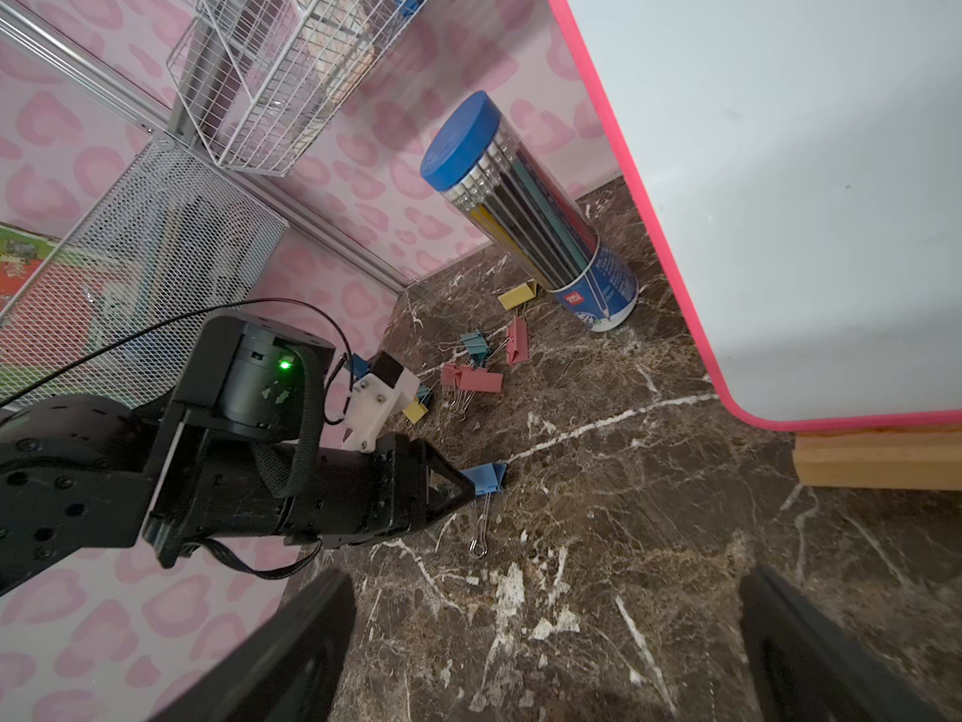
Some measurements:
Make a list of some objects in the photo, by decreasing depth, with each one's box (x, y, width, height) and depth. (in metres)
1. red binder clip: [506, 316, 23, 50]; 0.459 m
2. red binder clip: [458, 367, 45, 26]; 0.441 m
3. pencil tub: [421, 91, 217, 241]; 0.264 m

